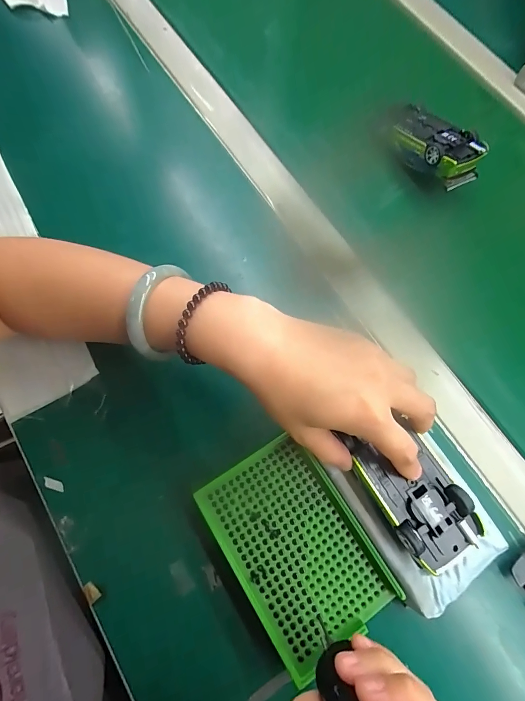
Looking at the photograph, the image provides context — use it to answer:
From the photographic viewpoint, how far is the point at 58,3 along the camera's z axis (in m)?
0.46

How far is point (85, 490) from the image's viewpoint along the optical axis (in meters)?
0.27

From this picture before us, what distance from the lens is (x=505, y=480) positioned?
0.943ft

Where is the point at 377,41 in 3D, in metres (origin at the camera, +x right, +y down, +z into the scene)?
(0.223, -0.595, 0.667)

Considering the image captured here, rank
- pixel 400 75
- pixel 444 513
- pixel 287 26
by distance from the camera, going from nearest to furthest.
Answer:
pixel 444 513
pixel 287 26
pixel 400 75

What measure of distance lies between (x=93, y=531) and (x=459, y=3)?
78.8cm

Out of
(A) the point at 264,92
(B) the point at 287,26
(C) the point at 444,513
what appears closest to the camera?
(C) the point at 444,513

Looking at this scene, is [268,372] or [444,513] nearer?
[268,372]

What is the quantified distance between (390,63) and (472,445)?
779 mm

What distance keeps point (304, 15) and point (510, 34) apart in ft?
1.11

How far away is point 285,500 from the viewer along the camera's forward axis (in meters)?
0.26

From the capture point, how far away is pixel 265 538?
10.00 inches

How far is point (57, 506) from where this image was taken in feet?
0.88

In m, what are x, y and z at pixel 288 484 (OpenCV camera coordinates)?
(0.020, 0.104, 0.267)

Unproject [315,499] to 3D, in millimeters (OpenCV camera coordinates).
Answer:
(40, 115, 264)

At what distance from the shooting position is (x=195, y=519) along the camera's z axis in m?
0.27

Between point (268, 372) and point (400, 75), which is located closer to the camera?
point (268, 372)

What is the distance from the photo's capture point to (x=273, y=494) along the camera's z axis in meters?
0.26

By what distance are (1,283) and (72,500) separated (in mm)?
169

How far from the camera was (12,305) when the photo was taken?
0.853ft

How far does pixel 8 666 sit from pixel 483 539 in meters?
0.29

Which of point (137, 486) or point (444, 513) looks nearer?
point (444, 513)

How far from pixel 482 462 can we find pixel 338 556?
0.15 m
